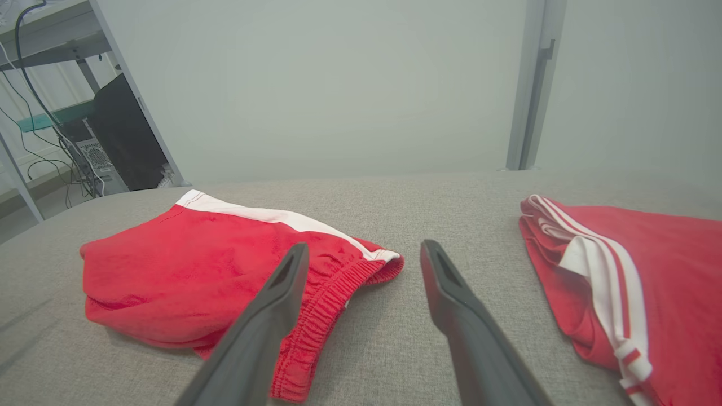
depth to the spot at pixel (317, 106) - 26.3 inches
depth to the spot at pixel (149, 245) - 10.5 inches
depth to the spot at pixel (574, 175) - 14.0 inches
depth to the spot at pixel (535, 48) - 21.0 inches
